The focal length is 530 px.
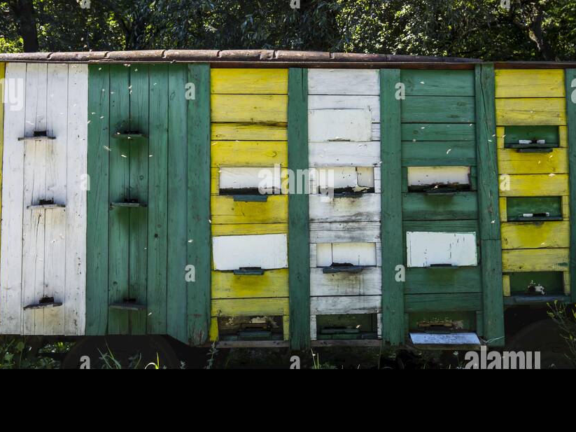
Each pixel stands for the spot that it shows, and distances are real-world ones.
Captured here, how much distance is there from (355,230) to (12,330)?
289 cm

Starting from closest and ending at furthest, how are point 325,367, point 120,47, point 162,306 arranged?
point 162,306, point 325,367, point 120,47

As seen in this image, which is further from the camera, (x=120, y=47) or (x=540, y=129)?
(x=120, y=47)

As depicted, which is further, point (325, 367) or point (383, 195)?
point (325, 367)

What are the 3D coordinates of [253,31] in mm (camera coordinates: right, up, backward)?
(-626, 3307, -9526)

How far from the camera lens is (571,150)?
4.47m

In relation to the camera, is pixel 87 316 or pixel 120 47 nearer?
pixel 87 316

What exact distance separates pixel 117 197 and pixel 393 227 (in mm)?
2271

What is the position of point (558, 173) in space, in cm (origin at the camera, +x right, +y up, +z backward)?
(229, 36, -447)

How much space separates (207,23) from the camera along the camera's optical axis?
9.89 meters

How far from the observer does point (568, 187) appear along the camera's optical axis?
4.47m

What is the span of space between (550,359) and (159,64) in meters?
4.21

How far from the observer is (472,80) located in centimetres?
448

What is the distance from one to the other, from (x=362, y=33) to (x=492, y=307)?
6094 mm

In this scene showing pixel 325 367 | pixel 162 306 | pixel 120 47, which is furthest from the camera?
pixel 120 47

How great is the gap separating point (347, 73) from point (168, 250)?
208 cm

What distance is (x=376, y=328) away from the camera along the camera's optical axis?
4.42 metres

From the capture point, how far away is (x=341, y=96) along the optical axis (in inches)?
174

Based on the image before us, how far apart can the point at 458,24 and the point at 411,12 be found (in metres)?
0.91

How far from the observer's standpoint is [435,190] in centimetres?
440

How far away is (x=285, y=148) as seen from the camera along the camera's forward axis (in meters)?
4.37

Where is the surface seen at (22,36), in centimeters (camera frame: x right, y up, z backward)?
(-594, 402, -1196)
